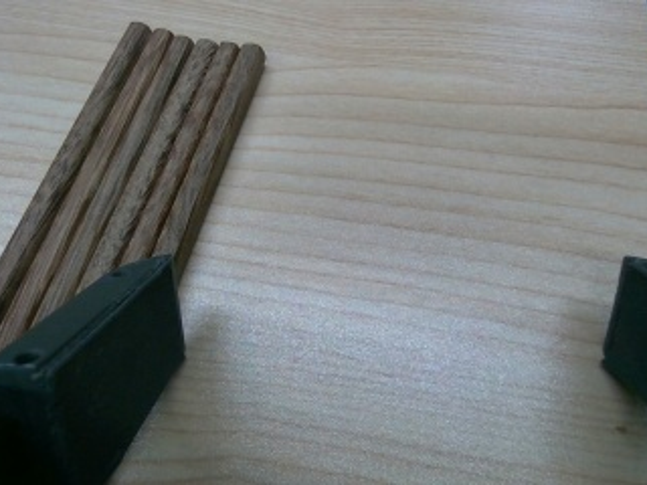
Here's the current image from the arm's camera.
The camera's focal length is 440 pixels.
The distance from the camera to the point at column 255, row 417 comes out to 9.2 cm.
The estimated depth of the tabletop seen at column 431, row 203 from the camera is 11.2 cm.
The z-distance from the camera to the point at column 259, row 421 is 9.2 cm.
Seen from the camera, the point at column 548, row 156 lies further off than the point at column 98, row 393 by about 5.2 cm.
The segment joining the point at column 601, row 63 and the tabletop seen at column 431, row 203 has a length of 7.7 cm.
